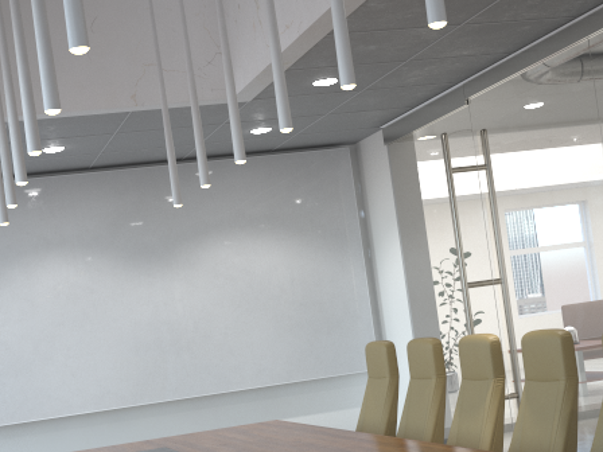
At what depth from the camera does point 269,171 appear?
12966mm

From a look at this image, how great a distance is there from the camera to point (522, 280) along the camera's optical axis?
9.99m

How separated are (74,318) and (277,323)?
2.18m

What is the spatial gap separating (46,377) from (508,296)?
4.80 metres

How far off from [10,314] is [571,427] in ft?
24.5

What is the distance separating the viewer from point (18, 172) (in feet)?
22.7

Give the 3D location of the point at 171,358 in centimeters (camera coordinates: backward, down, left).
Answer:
(-1241, 139, 136)

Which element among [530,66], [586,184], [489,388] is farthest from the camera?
[530,66]

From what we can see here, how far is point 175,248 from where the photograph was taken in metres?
12.6

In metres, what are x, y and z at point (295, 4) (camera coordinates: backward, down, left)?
(-8.05, -1.46, 0.04)

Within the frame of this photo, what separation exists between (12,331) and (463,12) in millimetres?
6079

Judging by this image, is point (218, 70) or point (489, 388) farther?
point (218, 70)

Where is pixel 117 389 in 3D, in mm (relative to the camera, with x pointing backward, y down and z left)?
(-12206, 1691, 1902)

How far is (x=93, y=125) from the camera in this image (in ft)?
33.4

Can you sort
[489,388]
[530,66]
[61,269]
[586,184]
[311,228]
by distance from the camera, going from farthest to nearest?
[311,228], [61,269], [530,66], [586,184], [489,388]

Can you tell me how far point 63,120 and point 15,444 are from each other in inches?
156

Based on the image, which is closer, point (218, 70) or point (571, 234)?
point (571, 234)

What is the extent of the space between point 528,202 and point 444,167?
1.57 m

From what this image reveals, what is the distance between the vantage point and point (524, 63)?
9.58m

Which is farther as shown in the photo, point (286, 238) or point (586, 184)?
point (286, 238)

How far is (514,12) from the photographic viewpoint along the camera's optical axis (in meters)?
8.34

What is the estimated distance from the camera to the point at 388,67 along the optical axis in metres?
9.57

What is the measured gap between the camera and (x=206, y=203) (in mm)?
12724
